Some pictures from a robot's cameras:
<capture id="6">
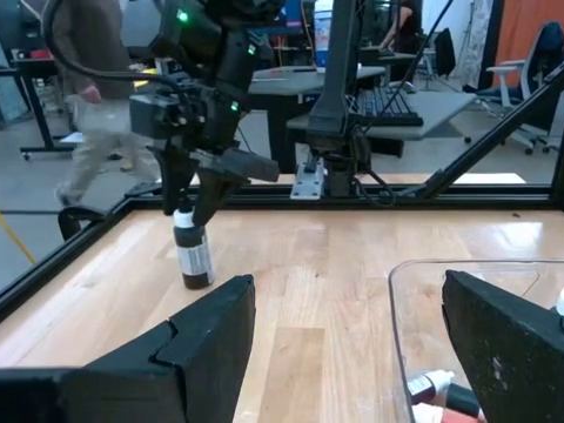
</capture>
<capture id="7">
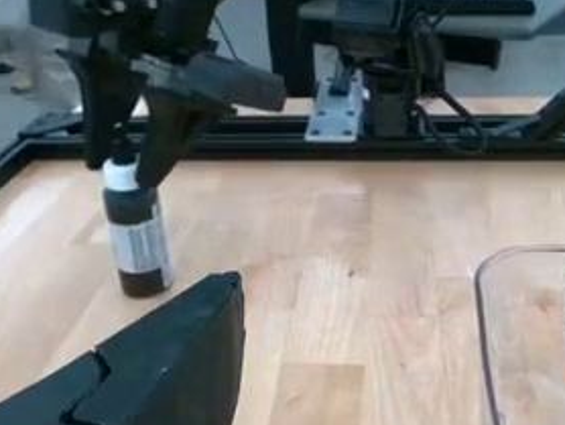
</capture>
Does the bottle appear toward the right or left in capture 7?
left

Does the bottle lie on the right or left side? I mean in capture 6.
left

